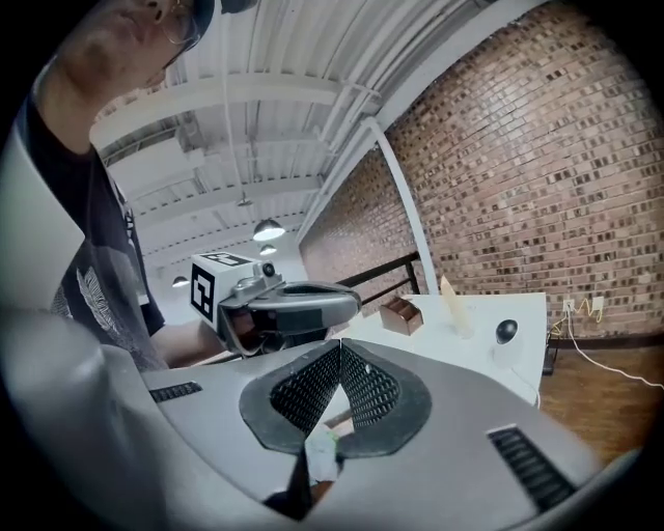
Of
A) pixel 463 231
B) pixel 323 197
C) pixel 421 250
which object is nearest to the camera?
pixel 463 231

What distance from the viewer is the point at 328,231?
10.878 feet

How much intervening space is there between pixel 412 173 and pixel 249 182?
256.5 centimetres

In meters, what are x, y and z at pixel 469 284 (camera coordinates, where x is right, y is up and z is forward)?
(1.183, -0.173, 1.117)

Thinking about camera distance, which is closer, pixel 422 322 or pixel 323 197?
pixel 422 322

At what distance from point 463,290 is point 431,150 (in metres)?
1.283

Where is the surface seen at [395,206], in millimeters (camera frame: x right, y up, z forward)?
(693, 652, 1635)

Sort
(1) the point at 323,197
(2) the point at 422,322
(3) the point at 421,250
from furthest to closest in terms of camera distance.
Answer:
1. (1) the point at 323,197
2. (3) the point at 421,250
3. (2) the point at 422,322

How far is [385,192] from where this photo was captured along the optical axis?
1.701 metres

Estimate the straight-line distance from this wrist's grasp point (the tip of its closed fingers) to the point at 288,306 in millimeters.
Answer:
46

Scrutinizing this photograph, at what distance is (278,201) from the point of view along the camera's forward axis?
3.414 meters

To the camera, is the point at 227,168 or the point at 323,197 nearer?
the point at 227,168

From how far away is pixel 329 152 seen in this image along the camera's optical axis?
1.859 metres

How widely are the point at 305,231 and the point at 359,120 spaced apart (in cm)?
331.0

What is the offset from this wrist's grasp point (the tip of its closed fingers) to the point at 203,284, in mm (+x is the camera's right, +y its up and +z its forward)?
(-122, 33, 23)

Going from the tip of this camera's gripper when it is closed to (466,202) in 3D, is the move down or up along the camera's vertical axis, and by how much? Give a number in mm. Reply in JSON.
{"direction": "up", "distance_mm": 546}

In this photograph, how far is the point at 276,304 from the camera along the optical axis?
5.33 inches

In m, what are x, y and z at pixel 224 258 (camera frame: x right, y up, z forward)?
(-0.127, 0.007, 0.161)

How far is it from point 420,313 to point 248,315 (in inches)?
24.86

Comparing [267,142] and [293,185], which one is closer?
[267,142]

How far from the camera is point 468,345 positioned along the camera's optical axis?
13.60 inches

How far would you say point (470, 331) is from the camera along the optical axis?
383mm

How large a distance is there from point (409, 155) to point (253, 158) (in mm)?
2023

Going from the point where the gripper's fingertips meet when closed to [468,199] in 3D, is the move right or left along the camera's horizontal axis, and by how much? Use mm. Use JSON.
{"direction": "right", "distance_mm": 1058}

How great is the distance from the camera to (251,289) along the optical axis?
0.502ft

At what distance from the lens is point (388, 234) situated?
1.858 meters

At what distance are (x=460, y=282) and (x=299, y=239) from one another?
15.411 feet
